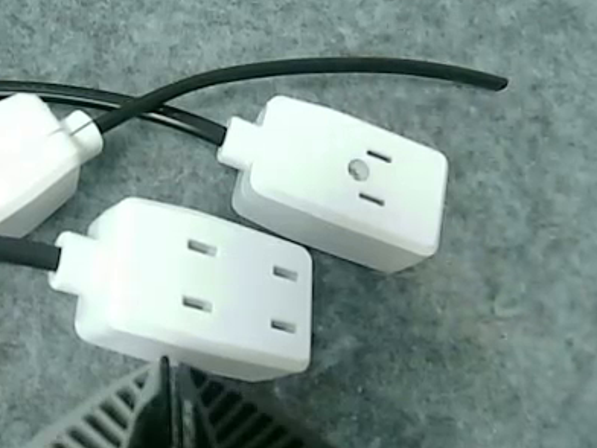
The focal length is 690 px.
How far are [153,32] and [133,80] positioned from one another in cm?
1.6

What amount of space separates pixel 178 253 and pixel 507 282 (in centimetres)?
9.9

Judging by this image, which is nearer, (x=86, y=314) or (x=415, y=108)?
(x=86, y=314)

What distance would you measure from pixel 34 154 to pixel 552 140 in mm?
152

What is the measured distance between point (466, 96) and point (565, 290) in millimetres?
62

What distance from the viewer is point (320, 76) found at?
19.6 centimetres

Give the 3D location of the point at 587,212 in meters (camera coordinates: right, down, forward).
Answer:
(0.084, -0.003, 0.214)

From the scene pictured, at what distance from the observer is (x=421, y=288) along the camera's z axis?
0.19m

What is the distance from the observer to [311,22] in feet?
0.66

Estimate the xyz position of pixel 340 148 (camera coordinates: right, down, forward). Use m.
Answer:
(0.010, -0.018, 0.167)

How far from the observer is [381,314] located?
179mm

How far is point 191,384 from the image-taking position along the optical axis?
11.8 centimetres

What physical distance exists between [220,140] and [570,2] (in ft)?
0.44

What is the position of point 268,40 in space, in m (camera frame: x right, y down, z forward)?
(-0.008, -0.051, 0.195)

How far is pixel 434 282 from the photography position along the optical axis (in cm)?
18.8

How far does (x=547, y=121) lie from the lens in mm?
220

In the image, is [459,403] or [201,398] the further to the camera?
[459,403]

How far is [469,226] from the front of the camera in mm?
198

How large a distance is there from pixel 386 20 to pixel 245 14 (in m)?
0.04

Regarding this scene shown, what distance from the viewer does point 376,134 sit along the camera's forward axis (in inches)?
6.76
